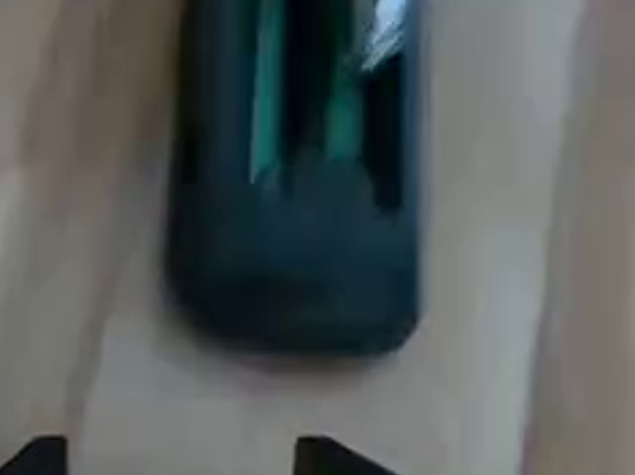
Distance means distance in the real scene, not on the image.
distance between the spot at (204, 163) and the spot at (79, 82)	0.03 m
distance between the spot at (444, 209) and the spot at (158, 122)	0.05 m
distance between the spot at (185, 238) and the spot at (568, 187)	0.08 m
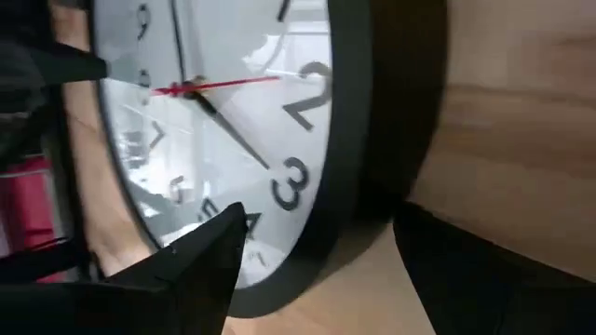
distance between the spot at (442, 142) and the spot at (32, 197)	0.57 m
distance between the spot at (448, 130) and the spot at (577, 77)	0.03 m
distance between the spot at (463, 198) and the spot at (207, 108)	0.11 m
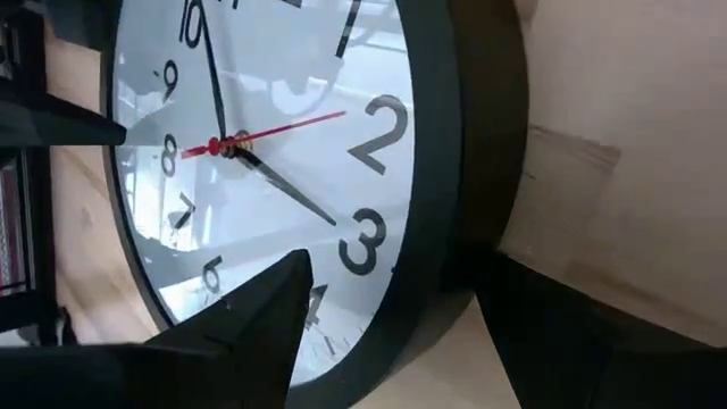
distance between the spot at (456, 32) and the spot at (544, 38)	0.03 m
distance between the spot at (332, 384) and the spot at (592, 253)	0.08 m
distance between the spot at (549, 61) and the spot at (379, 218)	0.06 m
